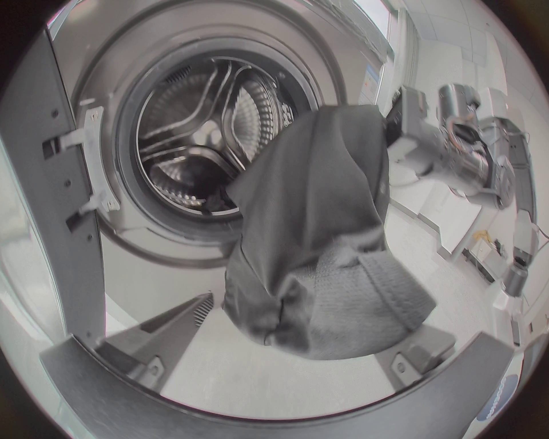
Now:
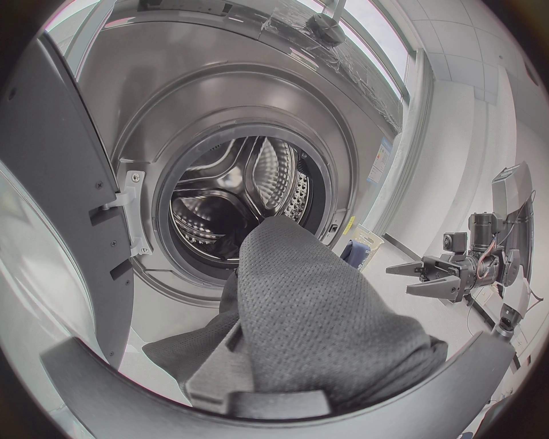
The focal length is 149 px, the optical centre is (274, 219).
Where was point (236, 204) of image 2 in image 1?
[219, 162]
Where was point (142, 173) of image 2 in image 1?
[101, 109]
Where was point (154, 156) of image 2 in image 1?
[113, 88]
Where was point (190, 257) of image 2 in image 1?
[166, 212]
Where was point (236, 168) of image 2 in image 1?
[213, 122]
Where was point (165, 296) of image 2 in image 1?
[146, 262]
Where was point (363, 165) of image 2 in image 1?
[351, 90]
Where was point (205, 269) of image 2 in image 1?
[186, 223]
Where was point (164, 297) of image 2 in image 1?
[145, 264]
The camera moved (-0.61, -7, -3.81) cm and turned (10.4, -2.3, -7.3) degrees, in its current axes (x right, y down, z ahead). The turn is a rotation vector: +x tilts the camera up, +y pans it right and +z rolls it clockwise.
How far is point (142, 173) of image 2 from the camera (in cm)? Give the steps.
Match in image 1: (101, 109)
Lens distortion: too large to triangulate
Depth by eye ≈ 14.0 cm
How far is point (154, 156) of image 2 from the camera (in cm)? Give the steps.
Match in image 1: (113, 88)
Lens distortion: too large to triangulate
Depth by eye ≈ 13.9 cm
